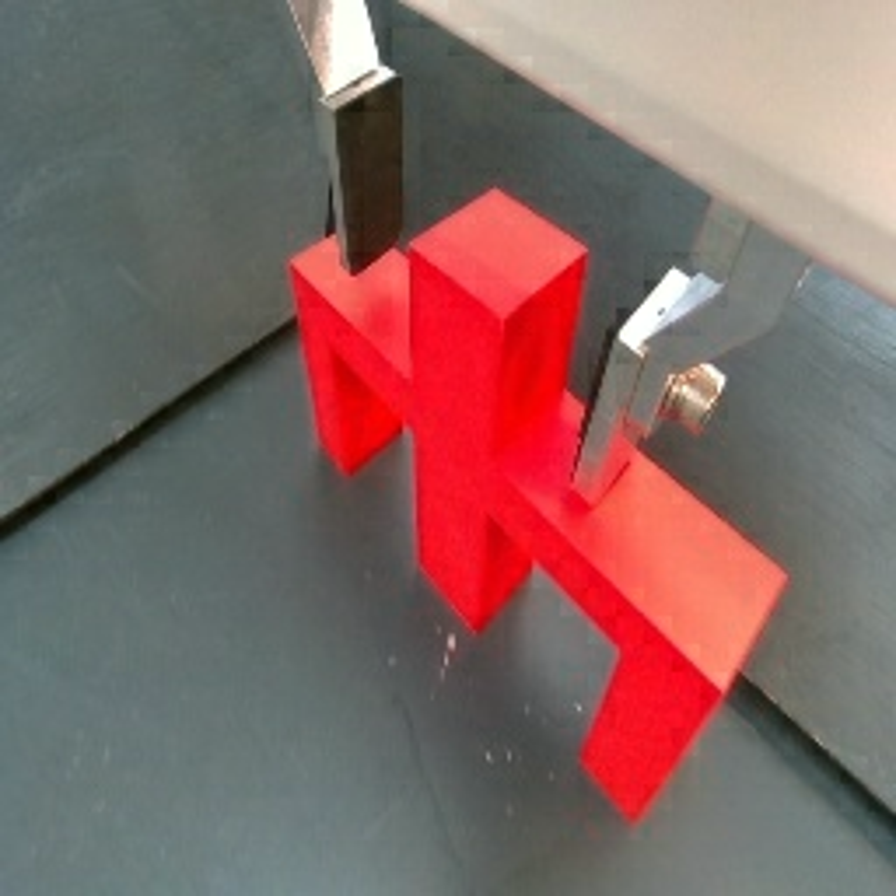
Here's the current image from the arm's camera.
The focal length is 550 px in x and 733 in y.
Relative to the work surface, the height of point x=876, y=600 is 35 mm.
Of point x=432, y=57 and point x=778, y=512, point x=778, y=512 is lower.
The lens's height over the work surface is 171 mm.
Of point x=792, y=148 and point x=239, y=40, point x=792, y=148 is higher.
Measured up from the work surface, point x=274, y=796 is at 0 mm.
